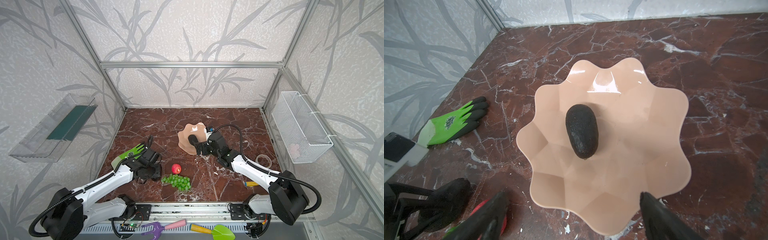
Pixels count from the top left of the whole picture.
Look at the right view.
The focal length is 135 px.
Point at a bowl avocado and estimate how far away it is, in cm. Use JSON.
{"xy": [581, 133], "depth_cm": 21.6}
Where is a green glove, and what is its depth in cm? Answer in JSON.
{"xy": [454, 124], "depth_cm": 38.7}
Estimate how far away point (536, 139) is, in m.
0.24
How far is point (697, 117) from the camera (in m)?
0.22
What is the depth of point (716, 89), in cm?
23.4
